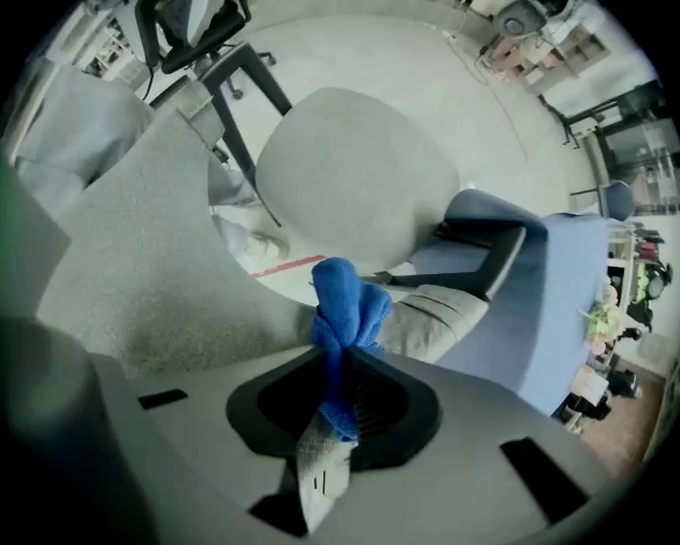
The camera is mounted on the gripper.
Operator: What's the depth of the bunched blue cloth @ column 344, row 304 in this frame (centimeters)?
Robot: 10.9
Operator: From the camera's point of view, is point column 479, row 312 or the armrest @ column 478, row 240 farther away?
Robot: armrest @ column 478, row 240
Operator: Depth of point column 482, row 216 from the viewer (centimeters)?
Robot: 18.9
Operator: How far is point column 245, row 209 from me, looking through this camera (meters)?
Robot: 0.722
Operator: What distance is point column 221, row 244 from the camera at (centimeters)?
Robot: 20.5
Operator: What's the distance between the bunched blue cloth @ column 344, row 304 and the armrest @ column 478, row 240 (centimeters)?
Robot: 23.8
